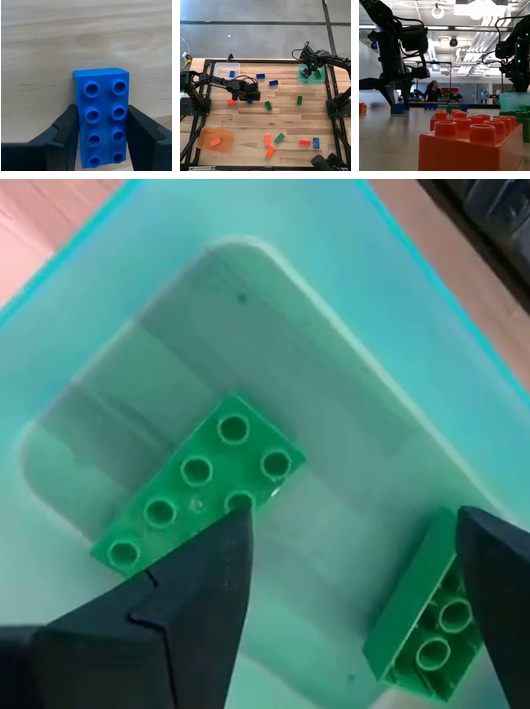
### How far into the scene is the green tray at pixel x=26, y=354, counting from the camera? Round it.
14 centimeters

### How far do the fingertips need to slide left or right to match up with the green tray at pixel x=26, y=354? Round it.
10 centimeters to the left

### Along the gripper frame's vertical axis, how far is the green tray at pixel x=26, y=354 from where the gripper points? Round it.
3 centimeters up

